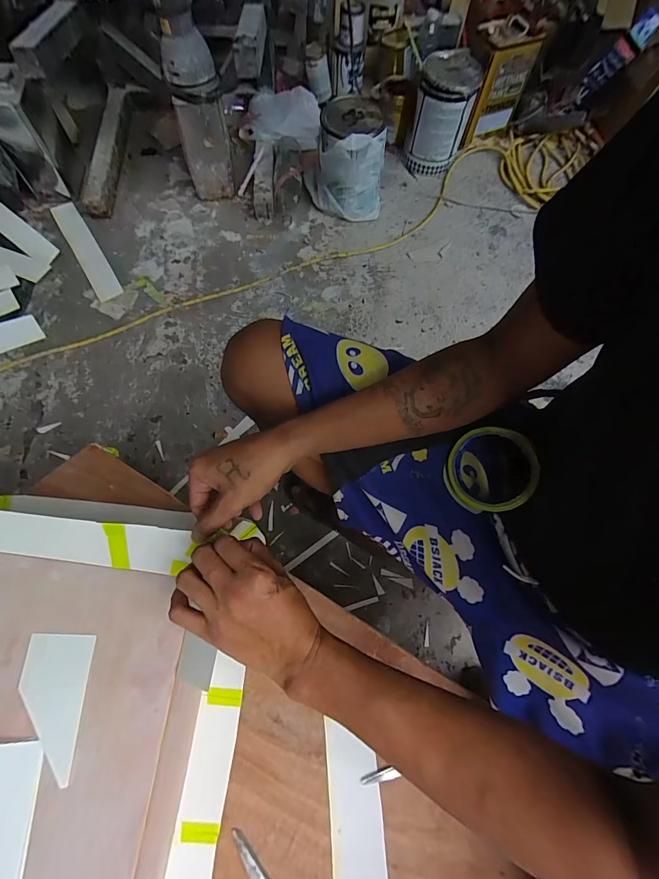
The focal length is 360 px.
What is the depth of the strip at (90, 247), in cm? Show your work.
Opposite edges: (61, 204), (113, 298)
Real span ≈ 28.8 cm
Apparent span = √((113 − 61)² + (298 − 204)²) = 107 px
Distance from the camera = focal length × real span / apparent span = 360 × 28.8 / 107 = 96.9 cm
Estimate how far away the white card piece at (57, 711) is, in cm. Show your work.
Opposite edges: (89, 635), (60, 788)
Real span ≈ 13.9 cm
Apparent span = √((89 − 60)² + (788 − 635)²) = 156 px
Distance from the camera = focal length × real span / apparent span = 360 × 13.9 / 156 = 32.1 cm
